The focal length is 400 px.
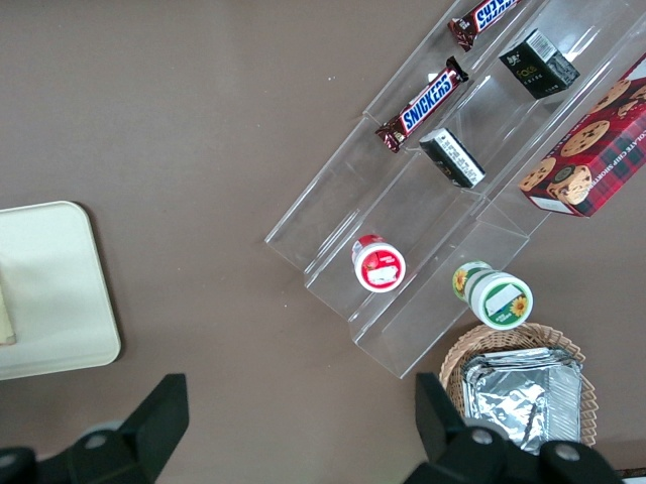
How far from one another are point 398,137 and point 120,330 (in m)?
0.511

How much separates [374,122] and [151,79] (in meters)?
0.318

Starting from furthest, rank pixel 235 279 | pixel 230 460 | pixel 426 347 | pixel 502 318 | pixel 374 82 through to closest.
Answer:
pixel 230 460 → pixel 235 279 → pixel 374 82 → pixel 426 347 → pixel 502 318

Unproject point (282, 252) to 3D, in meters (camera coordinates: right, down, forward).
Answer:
(-0.072, 0.021, 0.613)

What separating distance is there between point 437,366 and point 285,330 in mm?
265

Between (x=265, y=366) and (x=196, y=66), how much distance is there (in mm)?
463

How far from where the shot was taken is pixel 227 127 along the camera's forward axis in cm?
57.7

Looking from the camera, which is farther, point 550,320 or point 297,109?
point 550,320

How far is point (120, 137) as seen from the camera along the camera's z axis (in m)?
0.576

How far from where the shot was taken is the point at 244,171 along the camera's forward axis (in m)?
0.590

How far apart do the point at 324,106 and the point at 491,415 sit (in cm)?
52.4

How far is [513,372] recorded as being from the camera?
0.607 m

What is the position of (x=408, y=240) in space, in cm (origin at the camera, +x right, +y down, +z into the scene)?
(12.0, 0.2, 61.0)

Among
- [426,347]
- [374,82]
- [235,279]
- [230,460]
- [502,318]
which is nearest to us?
[502,318]

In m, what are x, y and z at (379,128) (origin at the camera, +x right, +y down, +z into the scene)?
(0.069, -0.154, 0.557)

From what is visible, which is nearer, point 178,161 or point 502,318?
point 502,318

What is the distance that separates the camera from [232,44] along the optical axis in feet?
1.825

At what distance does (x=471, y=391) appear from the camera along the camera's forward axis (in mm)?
595

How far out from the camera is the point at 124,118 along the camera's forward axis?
22.50 inches

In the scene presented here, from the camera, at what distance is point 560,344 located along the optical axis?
602 millimetres

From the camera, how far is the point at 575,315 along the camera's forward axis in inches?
25.65

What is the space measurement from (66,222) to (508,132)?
2.151ft

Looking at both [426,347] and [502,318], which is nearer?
[502,318]
